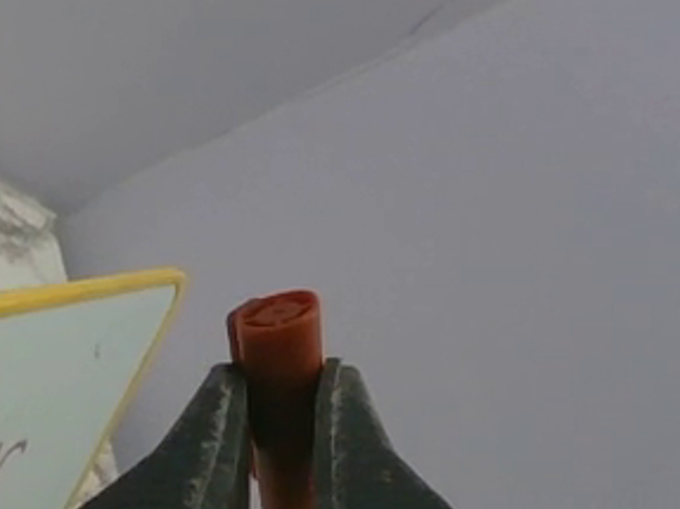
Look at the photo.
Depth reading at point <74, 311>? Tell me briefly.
Roughly 35.4cm.

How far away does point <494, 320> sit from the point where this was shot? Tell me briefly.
It's roughly 87.2cm from the lens.

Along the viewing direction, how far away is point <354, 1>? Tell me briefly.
I'd say 88.6cm.

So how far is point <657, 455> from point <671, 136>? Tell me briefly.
~26.9cm

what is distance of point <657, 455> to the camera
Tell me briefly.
About 80.0cm.

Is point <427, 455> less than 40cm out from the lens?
no

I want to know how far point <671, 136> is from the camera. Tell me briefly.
I'd say 87.1cm.

